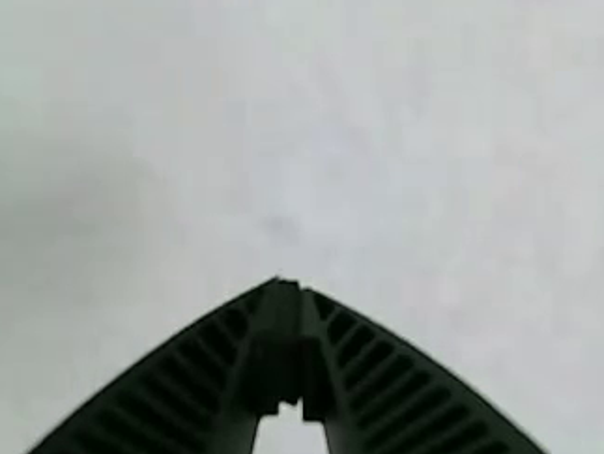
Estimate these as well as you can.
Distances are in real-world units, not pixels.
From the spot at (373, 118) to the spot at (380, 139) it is 0.5 cm.
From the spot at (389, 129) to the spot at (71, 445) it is 10.8 cm.
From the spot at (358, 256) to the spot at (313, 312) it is 7.0 cm.
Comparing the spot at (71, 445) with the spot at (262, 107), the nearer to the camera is the spot at (71, 445).
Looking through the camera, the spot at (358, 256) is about 18.7 cm away.
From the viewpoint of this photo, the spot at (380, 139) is 18.3 cm away.
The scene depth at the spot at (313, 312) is 11.9 cm.
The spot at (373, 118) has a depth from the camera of 18.2 cm.
